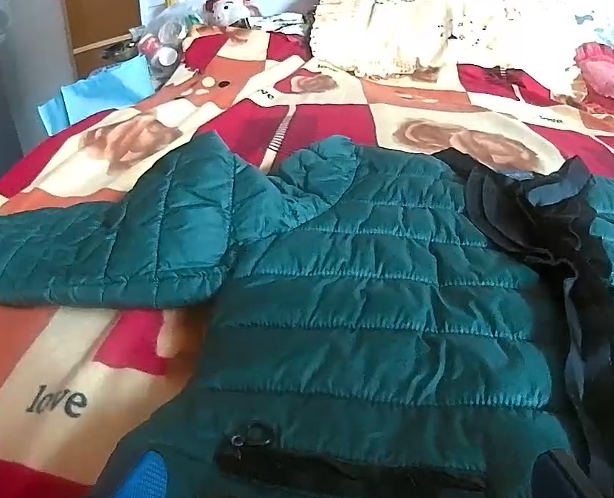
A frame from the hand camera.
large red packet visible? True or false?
False.
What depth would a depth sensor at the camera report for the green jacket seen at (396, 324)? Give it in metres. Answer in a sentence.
The depth is 0.231m.
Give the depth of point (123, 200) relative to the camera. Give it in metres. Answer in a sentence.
I'd say 0.368m.
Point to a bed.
(20, 424)
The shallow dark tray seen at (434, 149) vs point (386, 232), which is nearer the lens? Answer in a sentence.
This image doesn't seem to have a shallow dark tray in it.
